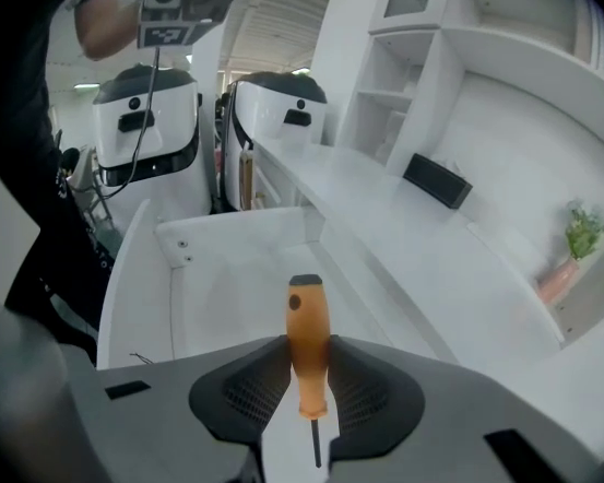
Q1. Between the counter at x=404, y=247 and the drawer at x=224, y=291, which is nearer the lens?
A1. The counter.

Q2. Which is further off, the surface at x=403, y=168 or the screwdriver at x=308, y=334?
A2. The surface at x=403, y=168.

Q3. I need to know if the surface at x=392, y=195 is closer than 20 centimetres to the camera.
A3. No.

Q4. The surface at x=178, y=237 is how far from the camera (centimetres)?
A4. Approximately 21.6 centimetres.

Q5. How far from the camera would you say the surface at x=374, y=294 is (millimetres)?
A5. Approximately 227 millimetres.

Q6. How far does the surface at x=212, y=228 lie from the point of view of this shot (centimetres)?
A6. Approximately 23.2 centimetres.

